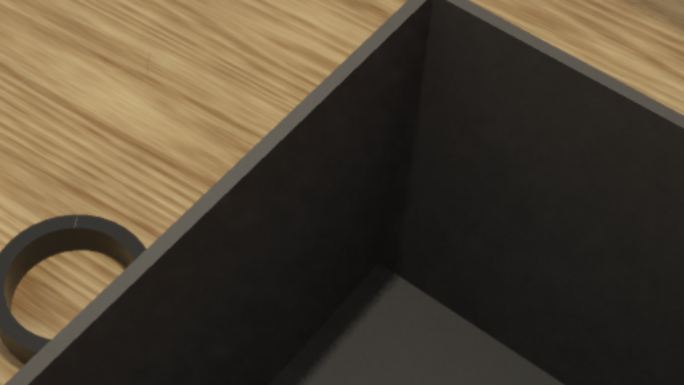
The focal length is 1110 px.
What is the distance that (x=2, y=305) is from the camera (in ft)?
1.996

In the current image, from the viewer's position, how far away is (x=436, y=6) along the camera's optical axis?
504mm

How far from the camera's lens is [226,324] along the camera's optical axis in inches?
19.86

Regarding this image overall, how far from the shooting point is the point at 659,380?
0.579 m

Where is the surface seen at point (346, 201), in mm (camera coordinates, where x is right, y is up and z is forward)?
(2, -4, 555)

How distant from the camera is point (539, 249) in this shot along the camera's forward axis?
22.44 inches

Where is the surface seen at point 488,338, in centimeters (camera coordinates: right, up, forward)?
(8.4, -8.4, 64.7)

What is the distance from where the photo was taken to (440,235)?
0.615 m

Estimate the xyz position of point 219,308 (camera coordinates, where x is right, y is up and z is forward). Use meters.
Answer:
(-0.054, -0.051, 0.486)

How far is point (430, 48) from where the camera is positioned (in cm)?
52.4

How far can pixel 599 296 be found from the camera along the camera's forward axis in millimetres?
565

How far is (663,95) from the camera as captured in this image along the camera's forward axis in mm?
777
